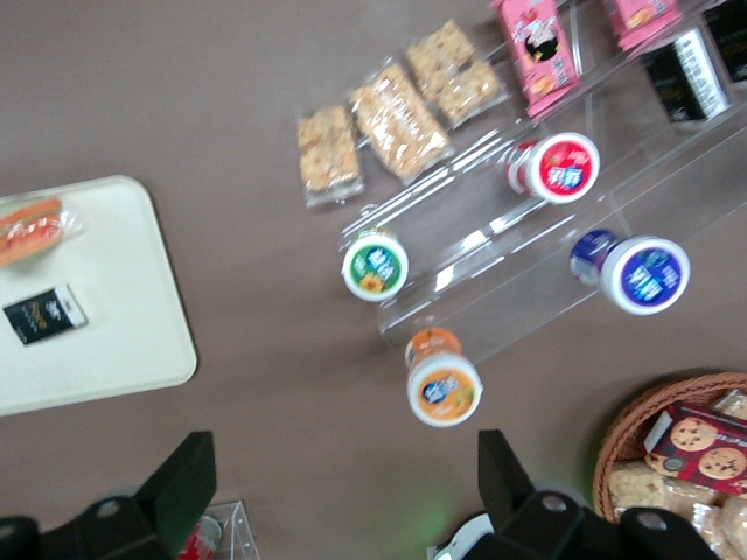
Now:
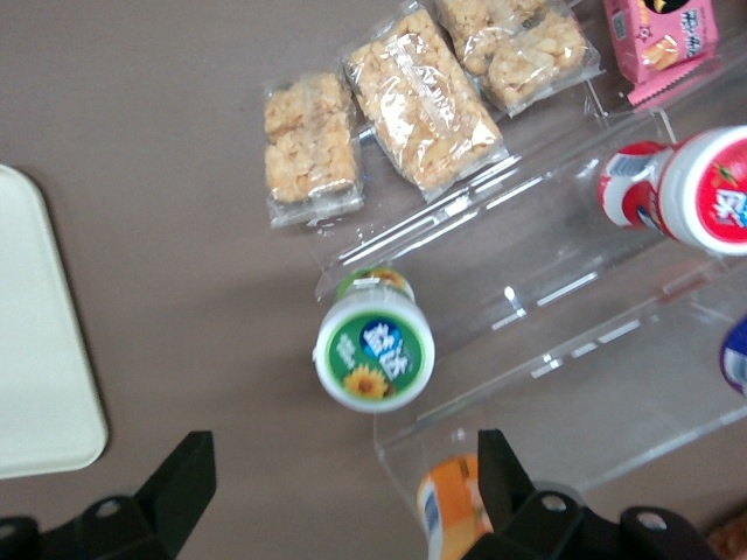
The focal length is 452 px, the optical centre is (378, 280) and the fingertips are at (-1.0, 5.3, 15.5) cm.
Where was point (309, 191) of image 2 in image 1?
[329, 184]
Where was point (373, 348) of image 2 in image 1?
[374, 264]
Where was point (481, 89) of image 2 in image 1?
[435, 111]
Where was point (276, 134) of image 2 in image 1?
[305, 148]
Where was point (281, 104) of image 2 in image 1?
[308, 127]
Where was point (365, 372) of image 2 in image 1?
[371, 277]
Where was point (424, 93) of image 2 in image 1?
[399, 117]
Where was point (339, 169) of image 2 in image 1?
[348, 167]
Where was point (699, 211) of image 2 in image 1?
[541, 179]
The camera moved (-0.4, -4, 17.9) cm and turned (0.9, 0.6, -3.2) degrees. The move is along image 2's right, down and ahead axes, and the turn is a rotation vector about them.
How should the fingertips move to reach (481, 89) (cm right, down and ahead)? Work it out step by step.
Match in image 1: (435, 111)
Lens distortion: small
Without the rotation = (435, 111) rotated by (-0.9, -0.6, 3.2) degrees = (439, 123)
Parallax in x = 439 − 481 = -42 px
Pixels from centre = 439 − 378 = 61 px
Depth = (focal length × move right − pixels from centre × move ahead) / parallax = (452 × (-0.4) − 61 × 17.9) / (-42) = (-180.8 − 1091.9) / (-42) = -1272.7 / (-42) = 30.3 cm
Right of the camera = (x − centre x) × depth / focal length = (481 − 378) × 30.3 / 452 = 6.9 cm
Down from the camera = (y − centre y) × depth / focal length = (89 − 280) × 30.3 / 452 = -12.8 cm
From the fingertips = (right, down, depth) − fingertips = (6.9, -12.8, 30.3) − (-1.0, 5.3, 15.5) = (7.9, -18.1, 14.8) cm
Between the fingers? no
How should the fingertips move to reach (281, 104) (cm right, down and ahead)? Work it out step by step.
Match in image 1: (308, 127)
Lens distortion: small
Without the rotation = (308, 127) rotated by (-0.9, -0.6, 3.2) degrees = (312, 131)
Parallax in x = 312 − 281 = 31 px
Pixels from centre = 312 − 378 = -66 px
Depth = (focal length × move right − pixels from centre × move ahead) / parallax = (452 × (-0.4) − (-66) × 17.9) / 31 = (-180.8 − (-1181.4)) / 31 = 1000.6 / 31 = 32.3 cm
Right of the camera ≈ -7.0 cm
Down from the camera ≈ -12.7 cm
From the fingertips = (right, down, depth) − fingertips = (-7.0, -12.7, 32.3) − (-1.0, 5.3, 15.5) = (-6.0, -18.0, 16.8) cm
Between the fingers? no
